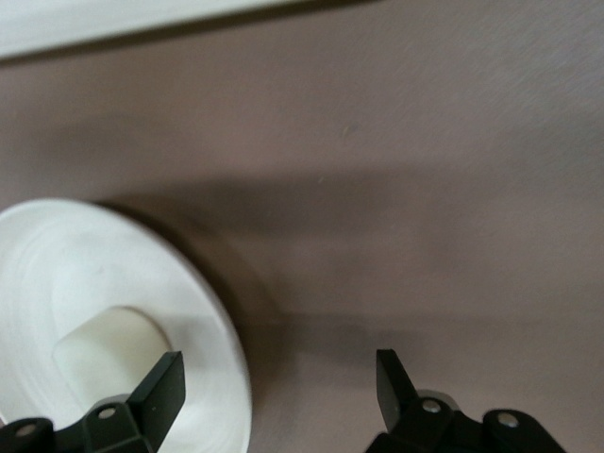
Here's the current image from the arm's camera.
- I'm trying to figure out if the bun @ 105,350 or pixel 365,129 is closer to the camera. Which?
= pixel 365,129
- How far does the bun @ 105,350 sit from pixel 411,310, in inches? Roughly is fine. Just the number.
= 6
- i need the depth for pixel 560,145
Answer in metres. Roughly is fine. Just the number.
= 0.14
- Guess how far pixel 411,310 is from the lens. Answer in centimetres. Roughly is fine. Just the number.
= 17
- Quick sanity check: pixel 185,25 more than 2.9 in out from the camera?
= yep
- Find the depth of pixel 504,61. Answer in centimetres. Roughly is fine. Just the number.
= 14
